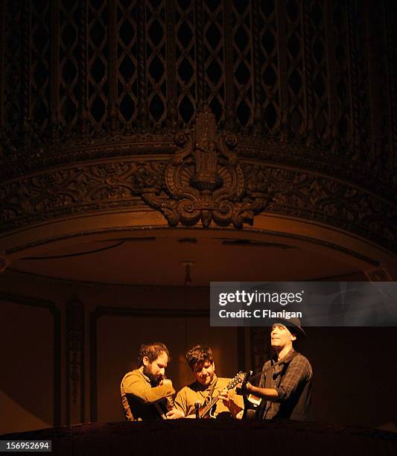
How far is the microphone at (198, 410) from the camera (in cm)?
1209.5
